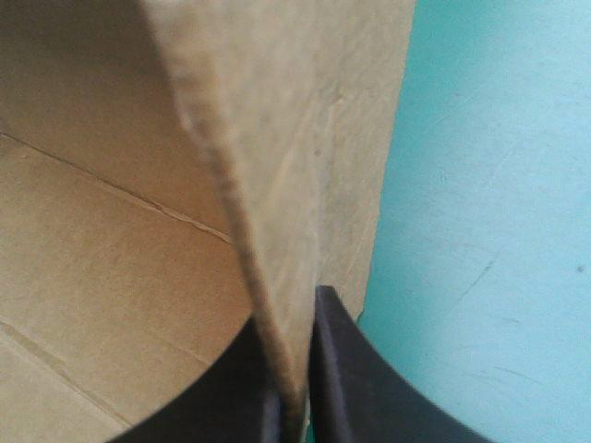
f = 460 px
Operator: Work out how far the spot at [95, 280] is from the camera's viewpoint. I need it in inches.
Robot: 9.2 in, roughly.
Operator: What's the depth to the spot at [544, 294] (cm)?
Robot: The camera is 19.7 cm from the spot at [544, 294].
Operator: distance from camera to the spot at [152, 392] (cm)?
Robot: That's 20.1 cm.
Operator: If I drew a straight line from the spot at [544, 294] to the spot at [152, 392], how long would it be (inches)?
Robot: About 6.9 in, straight-line.
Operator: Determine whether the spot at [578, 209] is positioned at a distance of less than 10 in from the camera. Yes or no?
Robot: Yes.
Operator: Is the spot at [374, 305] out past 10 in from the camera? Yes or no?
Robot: No.
